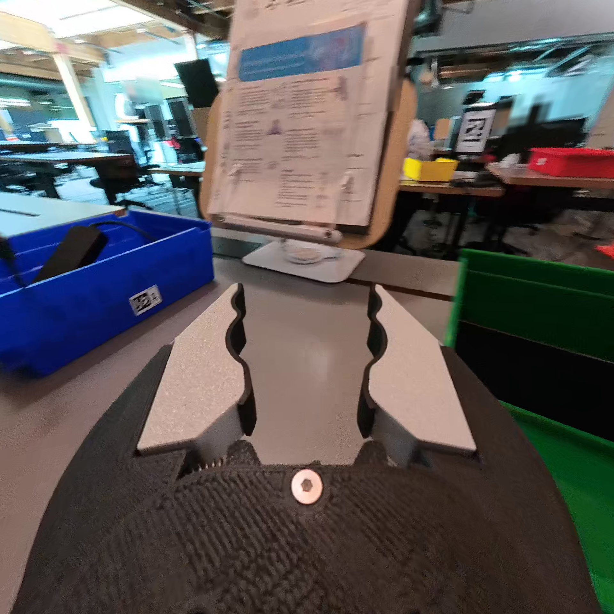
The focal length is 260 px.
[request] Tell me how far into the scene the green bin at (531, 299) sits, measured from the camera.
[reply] About 31.3 centimetres from the camera.
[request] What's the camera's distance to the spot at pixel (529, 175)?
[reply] 130.1 centimetres from the camera.
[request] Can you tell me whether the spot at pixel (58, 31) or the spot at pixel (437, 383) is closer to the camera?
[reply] The spot at pixel (437, 383) is nearer the lens.
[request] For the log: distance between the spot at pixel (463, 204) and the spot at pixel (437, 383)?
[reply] Roughly 166.2 centimetres in a straight line.
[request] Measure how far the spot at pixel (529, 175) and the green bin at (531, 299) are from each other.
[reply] They're about 146.0 centimetres apart.
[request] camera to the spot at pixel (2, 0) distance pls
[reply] I'd estimate 411.1 centimetres.
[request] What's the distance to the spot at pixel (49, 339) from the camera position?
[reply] Approximately 27.8 centimetres.
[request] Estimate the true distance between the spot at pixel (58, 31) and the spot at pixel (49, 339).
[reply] approx 799.1 centimetres
